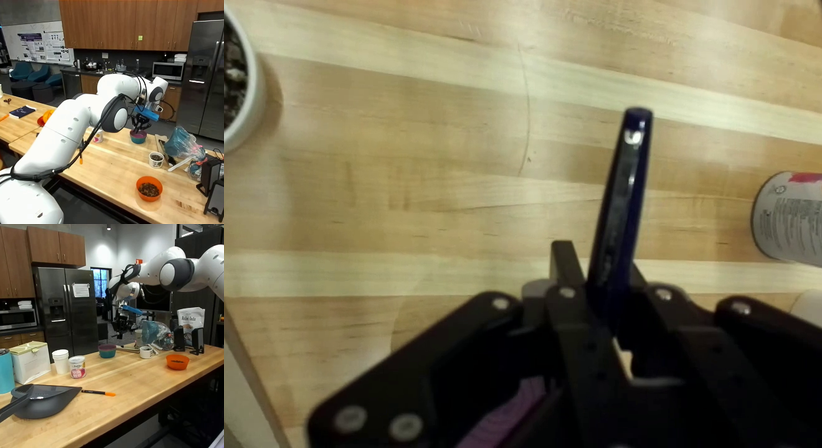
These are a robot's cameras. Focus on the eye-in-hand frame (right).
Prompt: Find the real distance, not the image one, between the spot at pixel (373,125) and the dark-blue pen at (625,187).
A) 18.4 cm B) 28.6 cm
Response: A

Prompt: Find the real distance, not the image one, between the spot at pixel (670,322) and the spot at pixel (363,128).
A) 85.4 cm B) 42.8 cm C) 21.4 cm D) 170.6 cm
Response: C

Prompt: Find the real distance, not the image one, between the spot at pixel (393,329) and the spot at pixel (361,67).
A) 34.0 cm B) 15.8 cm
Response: B

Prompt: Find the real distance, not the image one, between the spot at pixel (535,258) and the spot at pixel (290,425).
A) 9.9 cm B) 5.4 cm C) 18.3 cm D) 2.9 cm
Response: C

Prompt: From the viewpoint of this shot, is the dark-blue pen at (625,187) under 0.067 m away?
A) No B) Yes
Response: A

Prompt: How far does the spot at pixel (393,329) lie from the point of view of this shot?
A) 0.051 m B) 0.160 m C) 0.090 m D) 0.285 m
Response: D

